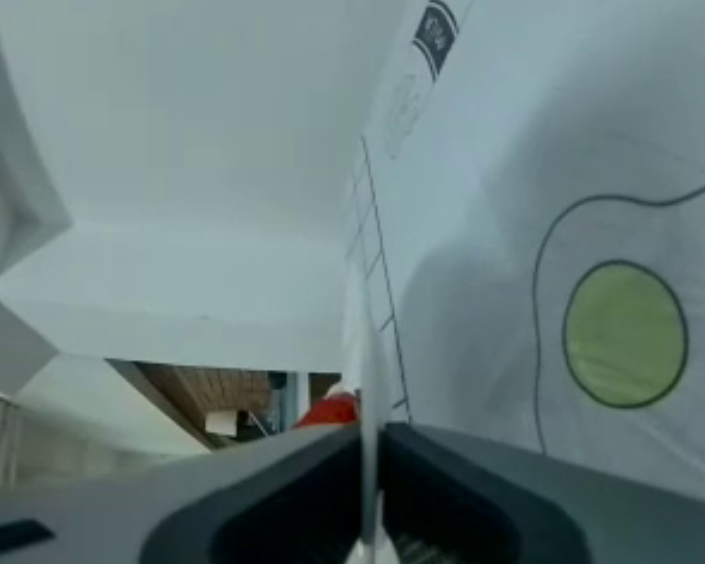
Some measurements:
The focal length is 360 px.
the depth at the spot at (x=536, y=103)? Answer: about 123 mm
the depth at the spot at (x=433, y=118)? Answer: about 219 mm
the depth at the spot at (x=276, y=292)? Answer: about 754 mm
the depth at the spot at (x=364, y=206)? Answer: about 367 mm
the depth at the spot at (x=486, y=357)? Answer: about 152 mm
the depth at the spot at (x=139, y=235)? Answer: about 728 mm
